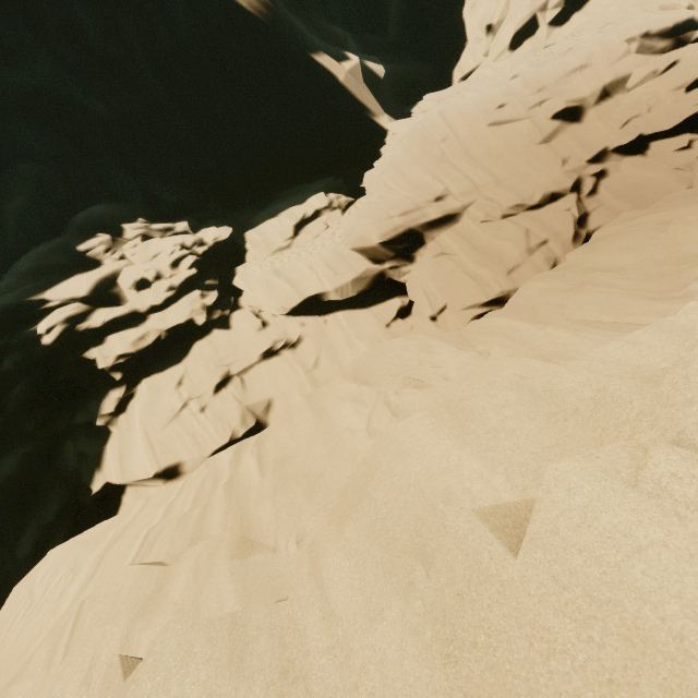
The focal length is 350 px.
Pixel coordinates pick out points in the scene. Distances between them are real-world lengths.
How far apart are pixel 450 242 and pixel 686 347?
1060 cm

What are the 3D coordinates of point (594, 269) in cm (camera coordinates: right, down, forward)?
(462, -149, 655)

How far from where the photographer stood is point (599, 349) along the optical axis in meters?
1.90

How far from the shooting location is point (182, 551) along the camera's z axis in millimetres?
4293

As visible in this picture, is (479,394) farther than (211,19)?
No

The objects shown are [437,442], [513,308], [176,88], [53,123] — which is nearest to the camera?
[437,442]

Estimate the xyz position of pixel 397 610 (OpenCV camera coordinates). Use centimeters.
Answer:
(21, 111, 149)

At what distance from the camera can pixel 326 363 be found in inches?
439

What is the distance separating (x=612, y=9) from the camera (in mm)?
14055

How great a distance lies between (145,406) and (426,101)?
61.1 feet

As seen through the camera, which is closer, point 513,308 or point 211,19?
point 513,308

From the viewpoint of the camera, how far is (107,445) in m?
10.1

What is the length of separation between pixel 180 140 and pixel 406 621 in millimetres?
19184

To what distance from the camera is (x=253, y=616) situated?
1.89 metres

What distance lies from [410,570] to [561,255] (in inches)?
456

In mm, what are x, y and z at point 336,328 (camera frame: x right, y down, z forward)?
(-425, -683, 11812)

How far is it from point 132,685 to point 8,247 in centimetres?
1716

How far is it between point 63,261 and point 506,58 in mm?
21913

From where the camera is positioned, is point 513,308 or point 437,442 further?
point 513,308

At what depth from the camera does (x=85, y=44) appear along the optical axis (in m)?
13.1

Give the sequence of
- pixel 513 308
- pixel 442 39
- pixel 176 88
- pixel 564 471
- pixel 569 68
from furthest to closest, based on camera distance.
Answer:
pixel 442 39 > pixel 176 88 > pixel 569 68 > pixel 513 308 > pixel 564 471

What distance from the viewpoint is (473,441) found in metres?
1.83

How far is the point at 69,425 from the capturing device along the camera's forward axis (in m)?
10.7
